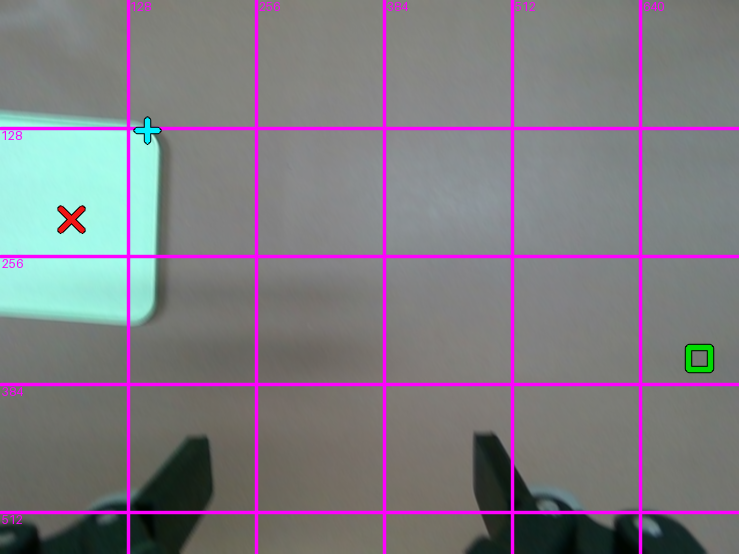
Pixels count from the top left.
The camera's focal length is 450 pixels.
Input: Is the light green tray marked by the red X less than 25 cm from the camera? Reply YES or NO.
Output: NO
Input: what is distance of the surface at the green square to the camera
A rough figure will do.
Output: 61 cm
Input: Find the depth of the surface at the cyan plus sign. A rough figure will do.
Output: 58 cm
